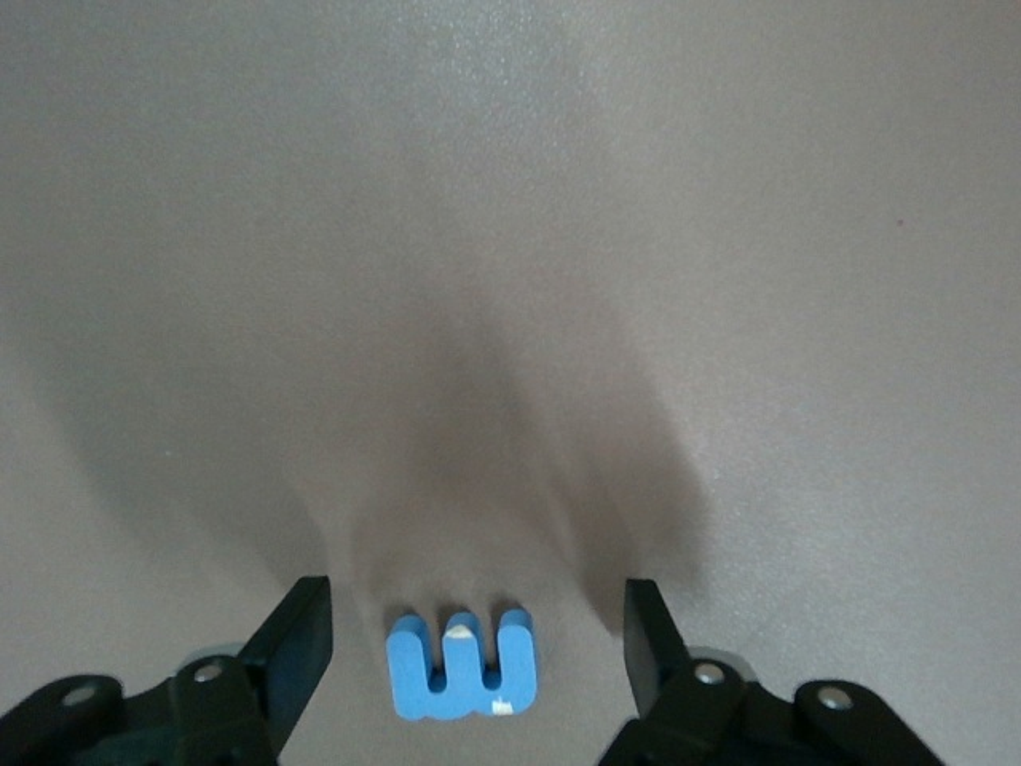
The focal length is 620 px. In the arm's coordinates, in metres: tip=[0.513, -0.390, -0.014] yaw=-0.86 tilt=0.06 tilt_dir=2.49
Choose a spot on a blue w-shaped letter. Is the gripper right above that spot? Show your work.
Blue w-shaped letter: pixel (461, 664)
Where the gripper would land: (476, 623)
Gap right in the picture ≈ -0.002 m
Gap up in the picture ≈ -0.004 m
Picture right, in the arm's axes = (cos(yaw), sin(yaw)) = (cos(-0.86), sin(-0.86)) = (0.652, -0.758)
Picture up, in the arm's axes = (-sin(yaw), cos(yaw)) = (0.758, 0.652)
Move = gap right × picture right + gap up × picture up = -0.002 × (0.652, -0.758) + (-0.004) × (0.758, 0.652) = (-0.004, -0.001) m
Goal = tip + move = (0.513, -0.390) + (-0.004, -0.001) = (0.509, -0.391) m
Distance to move = √((-0.004)² + (-0.001)²) = 0.004 m
Lined up (within 0.02 m)? 0.004 < 0.02, so yes
